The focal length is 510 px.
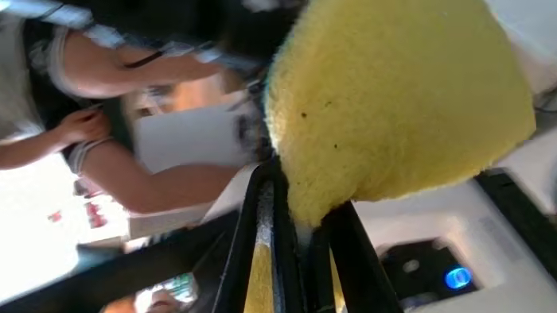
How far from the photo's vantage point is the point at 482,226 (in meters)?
0.401

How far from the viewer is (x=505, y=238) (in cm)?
39.6

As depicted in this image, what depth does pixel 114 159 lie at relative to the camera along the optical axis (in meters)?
1.441

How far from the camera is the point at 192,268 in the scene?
0.256m

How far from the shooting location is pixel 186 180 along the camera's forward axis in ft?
5.115

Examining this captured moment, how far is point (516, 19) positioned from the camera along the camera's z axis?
338 millimetres

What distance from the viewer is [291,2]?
0.569 metres

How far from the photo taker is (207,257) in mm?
250

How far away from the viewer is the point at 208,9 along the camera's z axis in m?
0.512

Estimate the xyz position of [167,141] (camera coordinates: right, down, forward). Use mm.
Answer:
(-344, -48, 1554)
